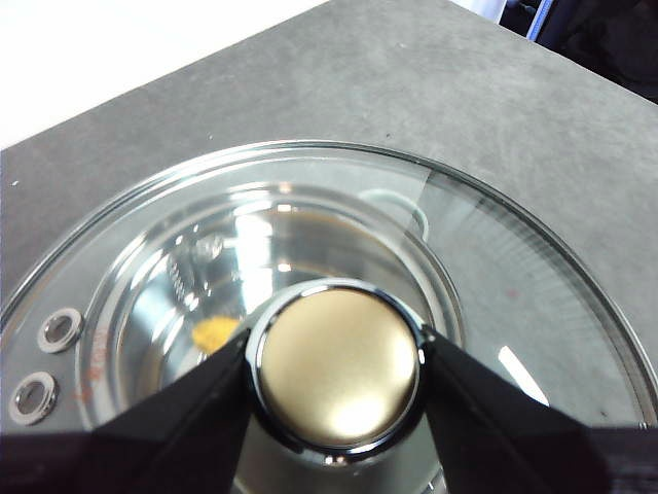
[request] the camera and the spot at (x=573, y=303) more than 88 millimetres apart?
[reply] yes
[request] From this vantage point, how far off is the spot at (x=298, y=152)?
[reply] 247 millimetres
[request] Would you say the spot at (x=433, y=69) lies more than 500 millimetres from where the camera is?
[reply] yes
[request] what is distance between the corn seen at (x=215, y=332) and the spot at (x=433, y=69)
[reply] 632 millimetres
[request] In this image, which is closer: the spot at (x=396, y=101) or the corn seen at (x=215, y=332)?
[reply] the corn seen at (x=215, y=332)
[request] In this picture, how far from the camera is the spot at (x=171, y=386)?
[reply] 96 millimetres
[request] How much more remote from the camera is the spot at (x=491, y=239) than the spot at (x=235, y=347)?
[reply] 123 millimetres
